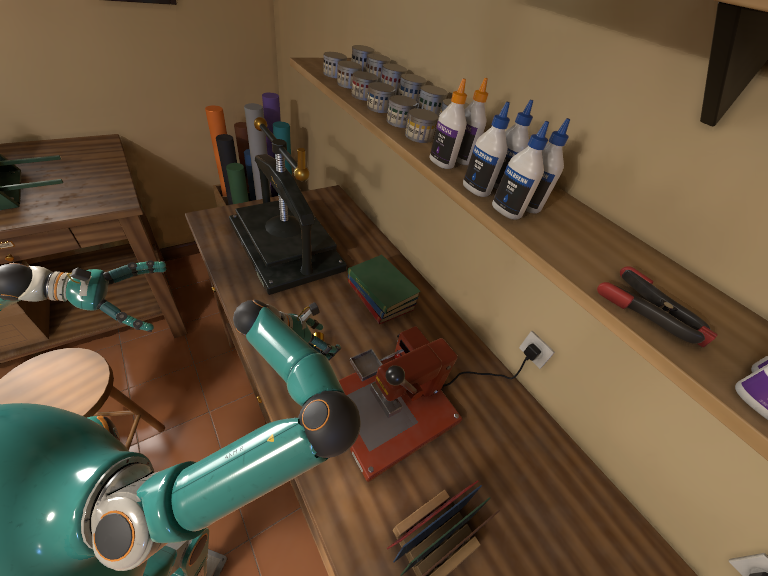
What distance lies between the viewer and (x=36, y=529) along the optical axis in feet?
1.582

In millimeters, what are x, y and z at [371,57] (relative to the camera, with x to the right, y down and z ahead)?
(-38, -705, 1081)

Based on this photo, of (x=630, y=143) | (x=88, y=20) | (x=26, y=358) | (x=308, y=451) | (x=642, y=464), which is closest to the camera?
(x=308, y=451)

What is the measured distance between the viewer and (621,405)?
85.0cm

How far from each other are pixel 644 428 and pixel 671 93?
70.1 cm

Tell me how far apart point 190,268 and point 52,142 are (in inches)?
37.16

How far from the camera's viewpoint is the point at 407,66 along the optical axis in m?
1.114

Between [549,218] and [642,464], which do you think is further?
[642,464]

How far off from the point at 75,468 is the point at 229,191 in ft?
5.288

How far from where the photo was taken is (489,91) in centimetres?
89.5

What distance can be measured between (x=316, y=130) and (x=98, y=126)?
3.478ft

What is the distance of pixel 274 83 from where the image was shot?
2032 mm

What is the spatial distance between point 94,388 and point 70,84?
4.587 ft

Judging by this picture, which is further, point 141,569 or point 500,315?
point 500,315

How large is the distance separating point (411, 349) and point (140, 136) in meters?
1.888

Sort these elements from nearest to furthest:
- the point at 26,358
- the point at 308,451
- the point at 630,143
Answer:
the point at 308,451, the point at 630,143, the point at 26,358

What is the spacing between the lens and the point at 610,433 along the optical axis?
0.898 meters

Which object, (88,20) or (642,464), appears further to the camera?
(88,20)

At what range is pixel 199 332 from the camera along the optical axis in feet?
6.709

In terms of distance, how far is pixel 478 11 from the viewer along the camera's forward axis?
85.4 centimetres

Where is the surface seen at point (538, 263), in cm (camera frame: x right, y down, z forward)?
(27.1, -4.3, 62.0)

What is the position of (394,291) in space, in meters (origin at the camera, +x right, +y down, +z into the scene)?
(0.035, 0.012, 1.175)

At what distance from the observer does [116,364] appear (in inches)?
72.49
